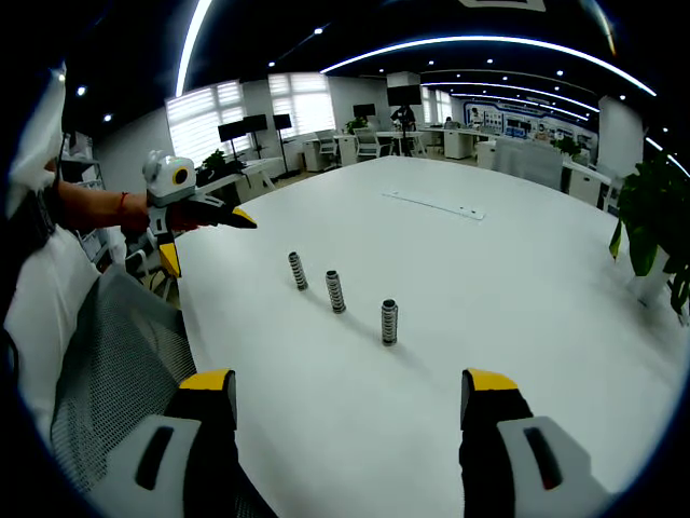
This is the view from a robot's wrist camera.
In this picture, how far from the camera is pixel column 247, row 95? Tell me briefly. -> Maybe 3.340 m.
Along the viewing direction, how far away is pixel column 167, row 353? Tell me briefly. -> Somewhere near 0.242 m.
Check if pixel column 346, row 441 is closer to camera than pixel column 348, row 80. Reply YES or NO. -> YES
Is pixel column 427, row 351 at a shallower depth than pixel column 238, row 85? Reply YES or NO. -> YES
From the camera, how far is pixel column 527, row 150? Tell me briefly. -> It's 0.852 m away.
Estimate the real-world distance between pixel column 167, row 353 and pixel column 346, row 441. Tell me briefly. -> About 0.284 m apart.
